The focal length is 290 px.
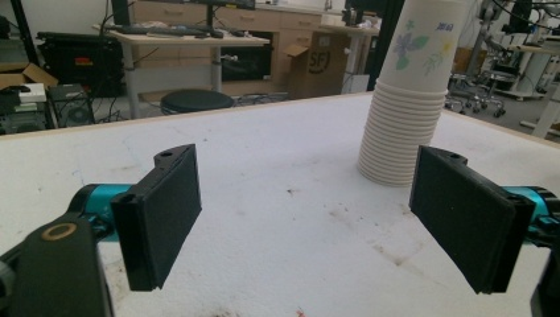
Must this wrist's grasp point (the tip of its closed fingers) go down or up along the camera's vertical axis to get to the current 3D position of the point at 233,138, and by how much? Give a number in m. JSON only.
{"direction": "up", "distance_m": 0.036}

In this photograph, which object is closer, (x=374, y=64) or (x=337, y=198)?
(x=337, y=198)

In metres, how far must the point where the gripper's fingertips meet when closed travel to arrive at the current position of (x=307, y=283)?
0.114

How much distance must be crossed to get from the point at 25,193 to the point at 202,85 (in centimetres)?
187.9

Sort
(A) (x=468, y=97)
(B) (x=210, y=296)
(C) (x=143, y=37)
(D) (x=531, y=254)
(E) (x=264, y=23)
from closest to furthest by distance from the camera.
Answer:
(B) (x=210, y=296) < (D) (x=531, y=254) < (C) (x=143, y=37) < (E) (x=264, y=23) < (A) (x=468, y=97)

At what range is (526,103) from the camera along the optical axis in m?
3.713

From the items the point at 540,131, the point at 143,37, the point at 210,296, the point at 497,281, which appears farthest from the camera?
the point at 540,131

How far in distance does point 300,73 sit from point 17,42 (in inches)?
86.90

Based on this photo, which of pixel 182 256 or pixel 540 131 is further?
pixel 540 131

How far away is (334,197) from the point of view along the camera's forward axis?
0.291 metres

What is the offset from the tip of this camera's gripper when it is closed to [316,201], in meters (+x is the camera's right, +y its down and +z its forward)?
(0.026, 0.035, 0.170)

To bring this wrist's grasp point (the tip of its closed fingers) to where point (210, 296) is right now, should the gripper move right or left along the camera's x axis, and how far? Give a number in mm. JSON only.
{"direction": "left", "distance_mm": 53}

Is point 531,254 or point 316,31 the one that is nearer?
point 531,254

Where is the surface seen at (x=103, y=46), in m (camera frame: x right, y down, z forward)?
(-1.361, -0.859, 2.193)

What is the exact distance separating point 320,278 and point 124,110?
216.8 centimetres

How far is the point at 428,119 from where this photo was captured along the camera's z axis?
0.285 meters

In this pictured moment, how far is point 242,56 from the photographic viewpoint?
275.0cm

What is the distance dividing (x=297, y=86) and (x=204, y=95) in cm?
162.0

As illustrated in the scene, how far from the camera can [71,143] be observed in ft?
1.119

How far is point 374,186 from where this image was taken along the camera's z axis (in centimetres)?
31.7

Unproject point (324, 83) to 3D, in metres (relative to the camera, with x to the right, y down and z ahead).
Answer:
(0.424, -0.716, 2.762)

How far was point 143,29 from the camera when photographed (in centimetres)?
142.8

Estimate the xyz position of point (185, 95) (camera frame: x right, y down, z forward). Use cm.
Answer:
(-42.3, -27.9, 128.0)

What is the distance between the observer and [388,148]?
303mm

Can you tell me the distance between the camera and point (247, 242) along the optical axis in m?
0.225

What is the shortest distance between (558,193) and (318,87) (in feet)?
8.274

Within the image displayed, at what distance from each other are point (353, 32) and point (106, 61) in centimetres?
193.0
